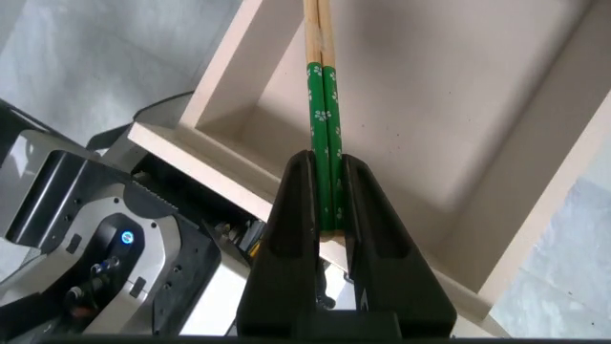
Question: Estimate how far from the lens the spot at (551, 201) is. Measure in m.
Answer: Close to 0.282 meters.

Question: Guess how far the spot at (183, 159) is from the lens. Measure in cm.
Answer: 29.0 centimeters, roughly.

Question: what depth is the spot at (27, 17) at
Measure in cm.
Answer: About 92.3 centimeters.

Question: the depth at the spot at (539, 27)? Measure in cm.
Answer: Maybe 41.3 centimeters.

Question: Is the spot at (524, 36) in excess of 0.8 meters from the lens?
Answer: No

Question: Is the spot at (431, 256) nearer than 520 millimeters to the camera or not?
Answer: Yes

